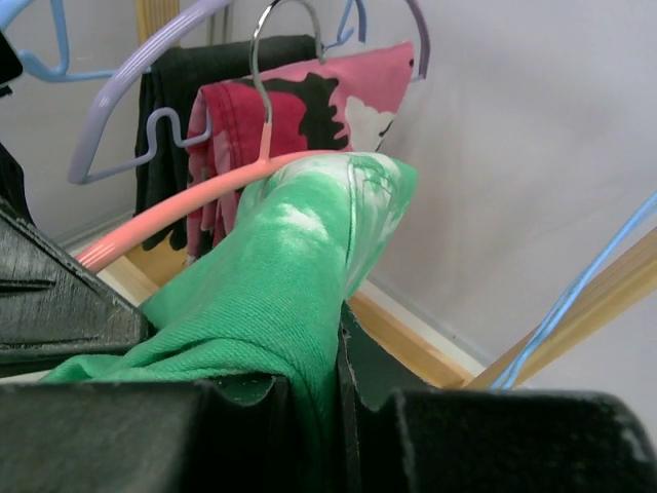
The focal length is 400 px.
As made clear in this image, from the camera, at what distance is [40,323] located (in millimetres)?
129

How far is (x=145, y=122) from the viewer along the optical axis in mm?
337

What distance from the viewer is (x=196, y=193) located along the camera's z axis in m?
0.176

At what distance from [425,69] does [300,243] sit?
0.491m

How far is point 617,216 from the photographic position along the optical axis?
0.503 metres

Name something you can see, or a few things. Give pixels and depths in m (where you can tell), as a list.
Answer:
- trousers (277, 298): 0.089 m
- hanger bar (195, 199)

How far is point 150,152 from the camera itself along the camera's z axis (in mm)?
350

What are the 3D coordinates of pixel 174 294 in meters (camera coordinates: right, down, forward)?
(-0.052, 0.015, 0.136)

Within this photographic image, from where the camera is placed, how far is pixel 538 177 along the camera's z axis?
0.533m

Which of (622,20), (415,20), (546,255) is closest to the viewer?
(622,20)

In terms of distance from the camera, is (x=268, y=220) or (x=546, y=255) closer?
(x=268, y=220)

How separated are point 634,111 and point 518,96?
0.124 m

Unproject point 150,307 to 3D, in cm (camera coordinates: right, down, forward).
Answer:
(-6.5, 2.1, 14.6)

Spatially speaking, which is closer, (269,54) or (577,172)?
(269,54)

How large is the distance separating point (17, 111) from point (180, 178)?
351 mm

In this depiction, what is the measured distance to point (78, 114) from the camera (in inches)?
23.58

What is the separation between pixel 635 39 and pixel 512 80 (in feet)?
0.401

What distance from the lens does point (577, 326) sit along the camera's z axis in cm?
31.4
